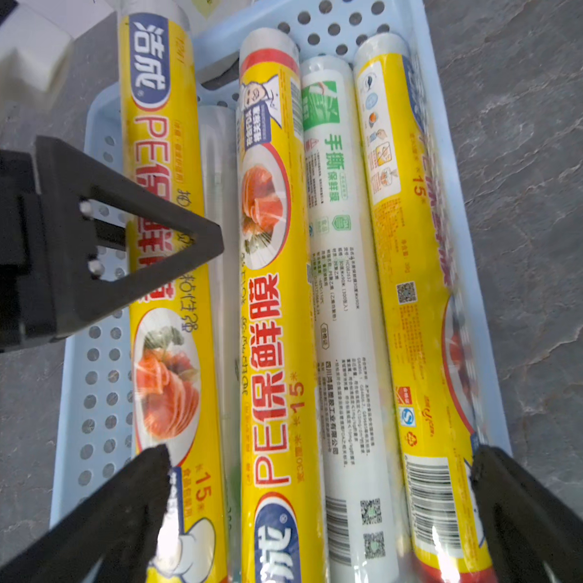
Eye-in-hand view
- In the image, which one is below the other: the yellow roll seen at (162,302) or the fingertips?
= the fingertips
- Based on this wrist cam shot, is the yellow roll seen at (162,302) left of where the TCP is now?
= yes
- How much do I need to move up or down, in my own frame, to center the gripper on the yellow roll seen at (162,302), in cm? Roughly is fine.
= up 1
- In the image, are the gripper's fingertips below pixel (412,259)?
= yes
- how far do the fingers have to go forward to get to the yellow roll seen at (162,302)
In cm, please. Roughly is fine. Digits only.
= 7
